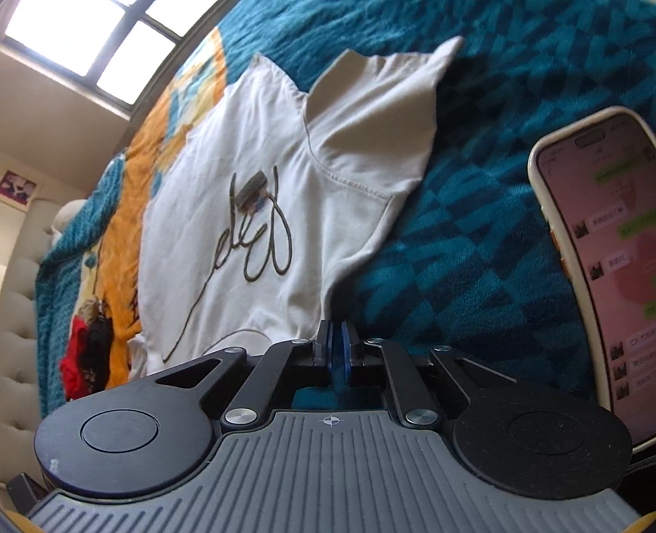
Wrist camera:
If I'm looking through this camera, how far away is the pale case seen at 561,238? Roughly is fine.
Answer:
102 mm
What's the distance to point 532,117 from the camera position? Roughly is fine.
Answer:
135 mm
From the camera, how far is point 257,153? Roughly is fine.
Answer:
330 mm
